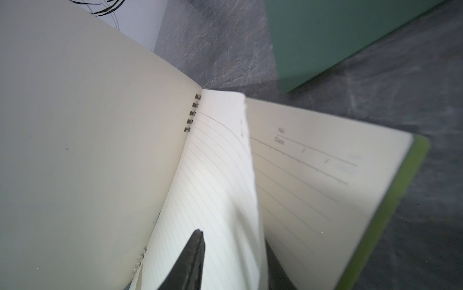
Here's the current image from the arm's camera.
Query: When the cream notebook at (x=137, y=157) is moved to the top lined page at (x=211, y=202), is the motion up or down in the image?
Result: down
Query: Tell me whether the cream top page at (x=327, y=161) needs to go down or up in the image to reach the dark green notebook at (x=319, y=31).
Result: up
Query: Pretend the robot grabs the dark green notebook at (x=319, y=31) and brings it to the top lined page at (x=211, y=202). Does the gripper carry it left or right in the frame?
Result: left
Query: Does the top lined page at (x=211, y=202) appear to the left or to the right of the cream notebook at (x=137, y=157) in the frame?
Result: right
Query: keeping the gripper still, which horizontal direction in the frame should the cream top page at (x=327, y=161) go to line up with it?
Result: left
